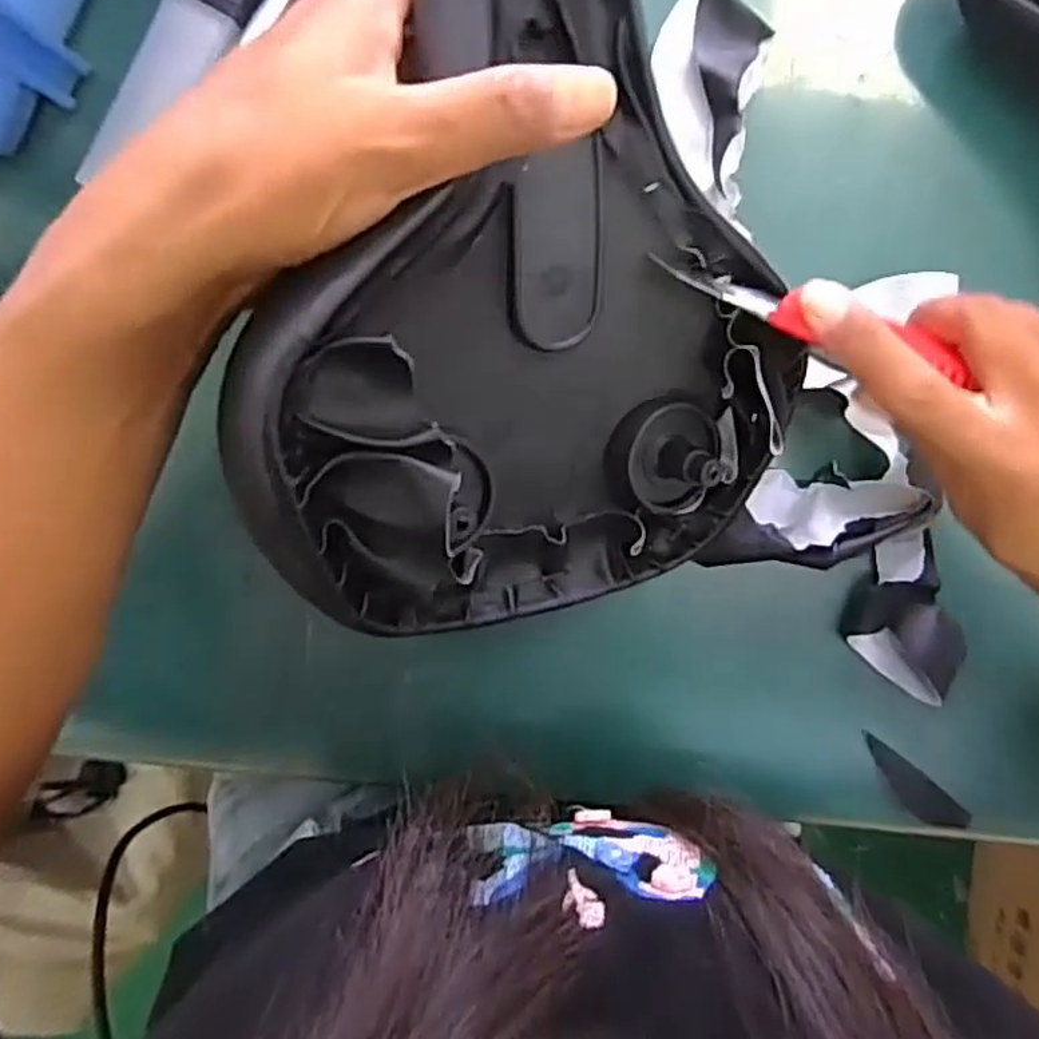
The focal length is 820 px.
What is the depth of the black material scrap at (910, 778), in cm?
36.1
